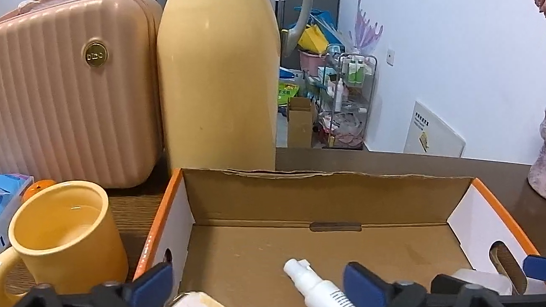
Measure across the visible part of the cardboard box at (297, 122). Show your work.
Actual span ≈ 16.9 cm
Edge pixels: (287, 122), (313, 122)
Span in pixels = 313 - 287 = 26 px
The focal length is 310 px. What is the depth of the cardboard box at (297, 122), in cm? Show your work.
Distance = focal length × actual span / span in pixels = 310 × 16.9 / 26 = 201.5 cm
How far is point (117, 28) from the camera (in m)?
0.252
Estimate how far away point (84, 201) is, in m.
0.258
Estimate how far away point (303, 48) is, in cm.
241.0
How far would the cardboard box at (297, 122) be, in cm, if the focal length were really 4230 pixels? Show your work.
Distance = focal length × actual span / span in pixels = 4230 × 16.9 / 26 = 2749.5 cm
